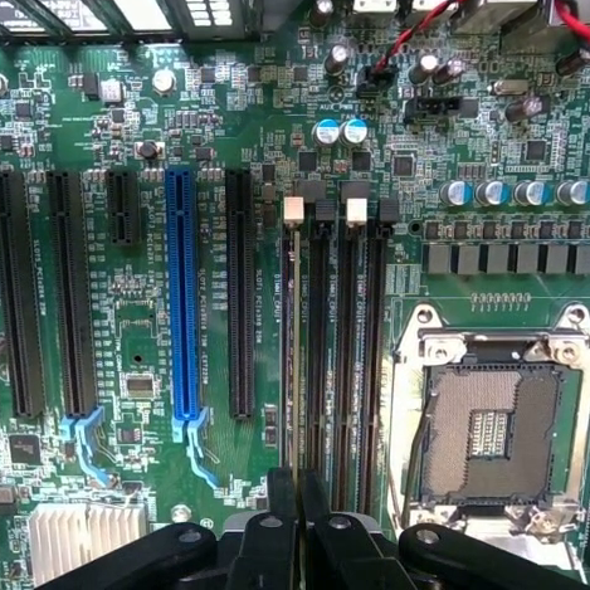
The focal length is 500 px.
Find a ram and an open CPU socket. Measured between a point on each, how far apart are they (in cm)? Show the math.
Ram: pixel (289, 365), depth ≈ 18.7 cm
Open CPU socket: pixel (488, 432), depth ≈ 19.1 cm
Offset in the image plane ≈ 8.2 cm
Depth offset = 19.1 - 18.7 = 0.4 cm
Distance = √(offset in the image plane² + depth offset²) = √(8.2² + 0.4²) = 8.2 cm
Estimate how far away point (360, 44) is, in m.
0.166
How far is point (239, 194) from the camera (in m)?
0.168
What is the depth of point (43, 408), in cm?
19.2
